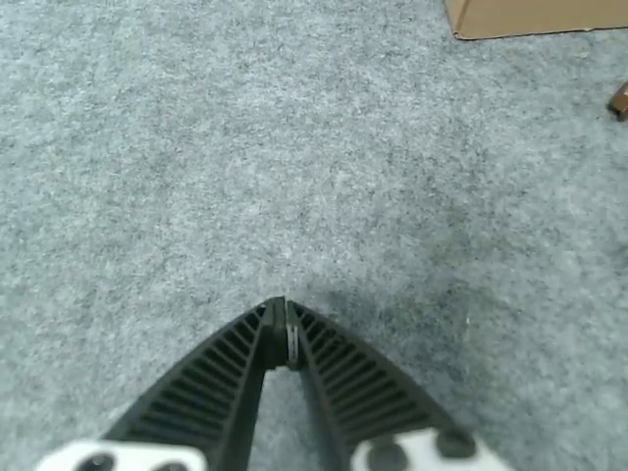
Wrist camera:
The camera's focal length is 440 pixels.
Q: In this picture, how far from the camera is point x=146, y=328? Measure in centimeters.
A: 16.4 centimeters
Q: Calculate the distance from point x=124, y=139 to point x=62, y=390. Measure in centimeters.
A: 10.5 centimeters
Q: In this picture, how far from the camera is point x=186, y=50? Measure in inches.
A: 8.6 inches
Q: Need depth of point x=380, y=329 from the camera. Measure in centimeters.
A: 16.4 centimeters
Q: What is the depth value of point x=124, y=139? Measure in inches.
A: 7.8 inches
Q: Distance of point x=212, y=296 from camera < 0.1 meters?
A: no
